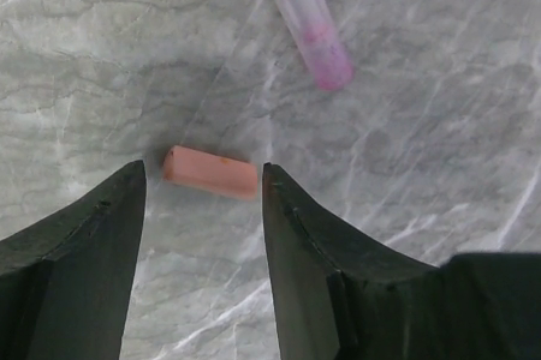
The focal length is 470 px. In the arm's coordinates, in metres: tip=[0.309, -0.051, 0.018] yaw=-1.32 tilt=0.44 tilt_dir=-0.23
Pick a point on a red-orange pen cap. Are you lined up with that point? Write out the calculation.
Red-orange pen cap: pixel (209, 171)
Spot straight below the gripper: (198, 162)
Offset right in the picture ~ 0.003 m
Offset up in the picture ~ -0.004 m
Picture right, in the arm's axes = (cos(yaw), sin(yaw)) = (cos(-1.32), sin(-1.32)) = (0.248, -0.969)
Picture up, in the arm's axes = (-sin(yaw), cos(yaw)) = (0.969, 0.248)
Move = offset right * picture right + offset up * picture up = 0.003 * (0.248, -0.969) + (-0.004) * (0.969, 0.248) = (-0.003, -0.004) m
Target = tip + move = (0.309, -0.051) + (-0.003, -0.004) = (0.306, -0.055) m
Length of the move = sqrt((-0.003)**2 + (-0.004)**2) = 0.005 m
Lined up (within 0.02 m)? 0.005 < 0.02, so yes
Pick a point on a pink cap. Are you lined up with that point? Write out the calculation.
Pink cap: pixel (311, 29)
Spot straight below the gripper: (198, 162)
Offset right in the picture ~ 0.033 m
Offset up in the picture ~ 0.044 m
Picture right, in the arm's axes = (cos(yaw), sin(yaw)) = (cos(-1.32), sin(-1.32)) = (0.248, -0.969)
Picture up, in the arm's axes = (-sin(yaw), cos(yaw)) = (0.969, 0.248)
Move = offset right * picture right + offset up * picture up = 0.033 * (0.248, -0.969) + 0.044 * (0.969, 0.248) = (0.051, -0.021) m
Target = tip + move = (0.309, -0.051) + (0.051, -0.021) = (0.360, -0.072) m
Length of the move = sqrt(0.051**2 + (-0.021)**2) = 0.055 m
Lined up (within 0.02 m)? 0.055 >= 0.02, so no
